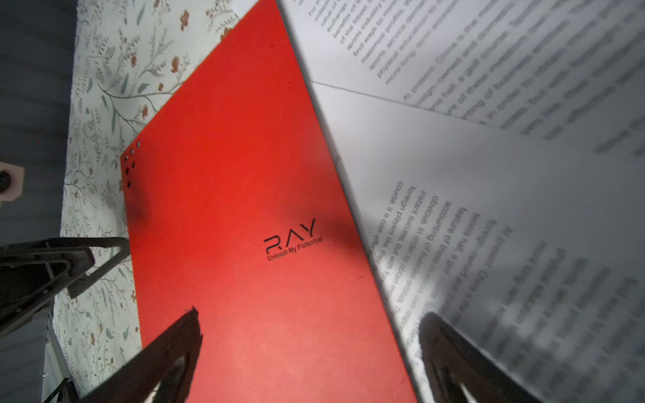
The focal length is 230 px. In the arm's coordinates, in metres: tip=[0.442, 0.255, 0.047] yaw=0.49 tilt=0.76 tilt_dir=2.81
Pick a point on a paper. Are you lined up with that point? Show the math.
Paper: at (502, 221)
Going straight down, the gripper lands at: (342, 299)
Error right in the picture ≈ 0.069 m
Error up in the picture ≈ 0.040 m
Picture right, in the arm's axes = (cos(yaw), sin(yaw)) = (cos(0.49), sin(0.49)) = (0.882, 0.471)
Picture up, in the arm's axes = (-sin(yaw), cos(yaw)) = (-0.471, 0.882)
Move = error right · picture right + error up · picture up = 0.069 · (0.882, 0.471) + 0.040 · (-0.471, 0.882) = (0.042, 0.068) m
New position = tip + move = (0.442, 0.255) + (0.042, 0.068) = (0.484, 0.323) m
Length of the move = √(0.042² + 0.068²) = 0.080 m
Lined up (within 0.02 m)? 0.080 ≥ 0.02, so no
